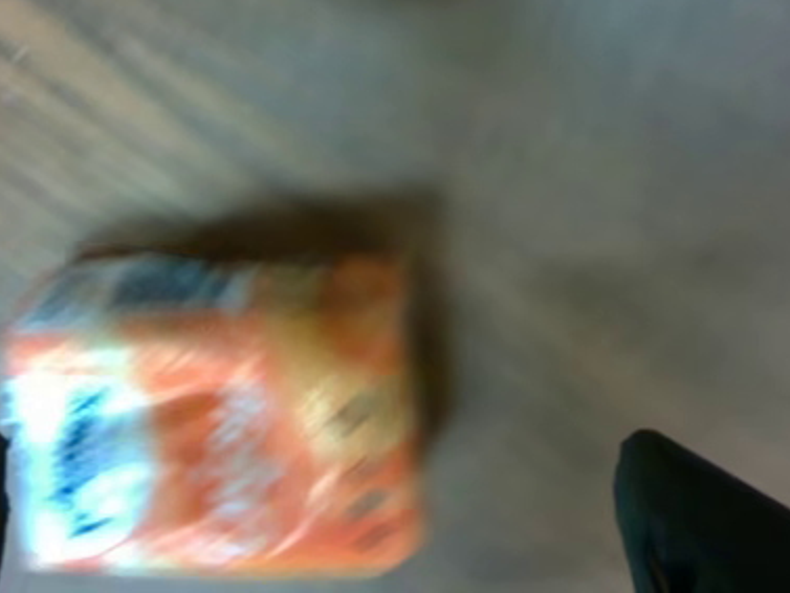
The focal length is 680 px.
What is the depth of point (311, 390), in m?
0.113
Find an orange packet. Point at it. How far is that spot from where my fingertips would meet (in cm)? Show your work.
Where the fingertips would meet: at (326, 462), depth ≈ 9.5 cm
Orange packet: at (214, 413), depth ≈ 11.5 cm
Ahead = object depth − fingertip depth = 11.5 − 9.5 = 2.0 cm
Right of the fingertips ≈ -1.9 cm
Down from the fingertips ≈ -0.1 cm
Straight-line distance = √(ahead² + right² + down²) = √(2.0² + (-1.9)² + (-0.1)²) = 2.8 cm
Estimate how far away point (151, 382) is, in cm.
11.6
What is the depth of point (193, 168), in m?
0.132
